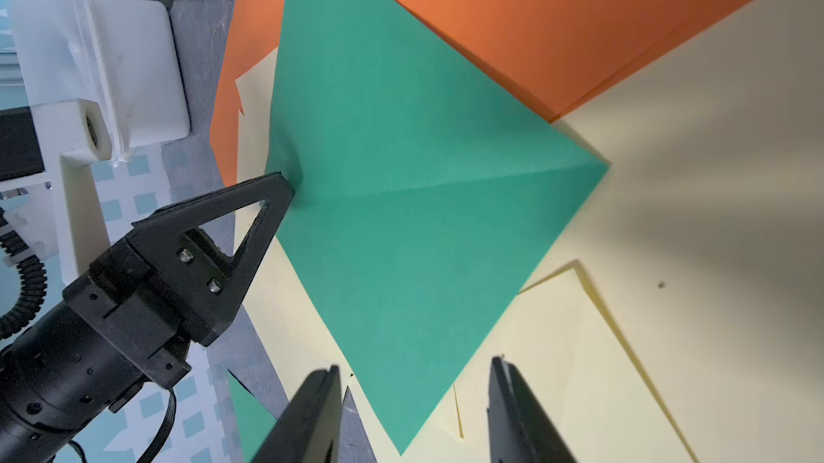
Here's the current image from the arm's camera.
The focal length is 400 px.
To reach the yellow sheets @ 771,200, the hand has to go right.
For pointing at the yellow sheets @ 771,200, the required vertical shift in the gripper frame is up.
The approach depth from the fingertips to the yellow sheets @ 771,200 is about 1 cm.
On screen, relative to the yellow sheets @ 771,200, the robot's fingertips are lower.
